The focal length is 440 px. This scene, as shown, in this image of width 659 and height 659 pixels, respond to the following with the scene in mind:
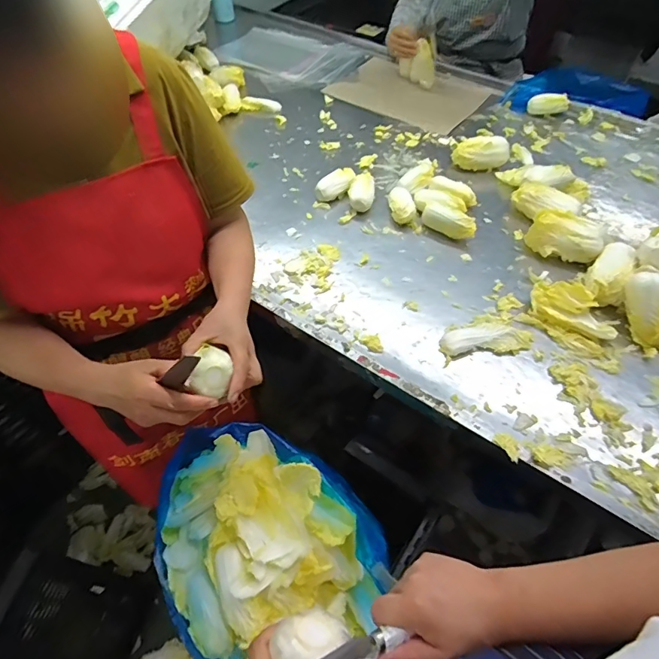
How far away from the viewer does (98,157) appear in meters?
0.578

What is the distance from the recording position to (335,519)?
662 millimetres

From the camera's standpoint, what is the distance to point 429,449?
1.040 meters

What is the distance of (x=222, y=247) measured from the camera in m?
0.684

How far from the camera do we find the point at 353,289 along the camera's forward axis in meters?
0.875

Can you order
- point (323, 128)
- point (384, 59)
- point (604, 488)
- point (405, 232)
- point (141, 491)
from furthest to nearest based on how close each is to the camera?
point (384, 59)
point (323, 128)
point (405, 232)
point (141, 491)
point (604, 488)

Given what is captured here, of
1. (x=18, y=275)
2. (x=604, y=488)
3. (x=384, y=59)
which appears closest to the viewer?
(x=18, y=275)

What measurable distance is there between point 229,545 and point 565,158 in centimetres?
115.1

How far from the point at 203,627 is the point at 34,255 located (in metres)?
0.546

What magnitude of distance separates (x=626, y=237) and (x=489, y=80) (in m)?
0.653

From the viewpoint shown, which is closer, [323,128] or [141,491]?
[141,491]

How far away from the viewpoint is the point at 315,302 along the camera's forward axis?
843 mm

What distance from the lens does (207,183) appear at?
64.5cm

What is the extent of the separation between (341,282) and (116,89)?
48.4 cm

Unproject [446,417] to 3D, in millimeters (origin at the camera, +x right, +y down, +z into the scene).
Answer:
(181, 137, 683)

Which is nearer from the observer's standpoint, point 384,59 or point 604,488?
point 604,488

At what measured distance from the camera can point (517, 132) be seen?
1.245 m

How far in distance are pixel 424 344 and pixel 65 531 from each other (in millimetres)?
1318

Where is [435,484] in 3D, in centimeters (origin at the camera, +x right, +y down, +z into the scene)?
(27.9, 40.6, 115.4)

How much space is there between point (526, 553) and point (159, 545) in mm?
902

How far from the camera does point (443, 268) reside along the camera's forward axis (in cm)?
92.7

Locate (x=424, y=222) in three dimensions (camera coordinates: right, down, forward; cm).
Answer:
(21.0, -23.6, 98.5)

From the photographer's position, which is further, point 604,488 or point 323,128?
point 323,128
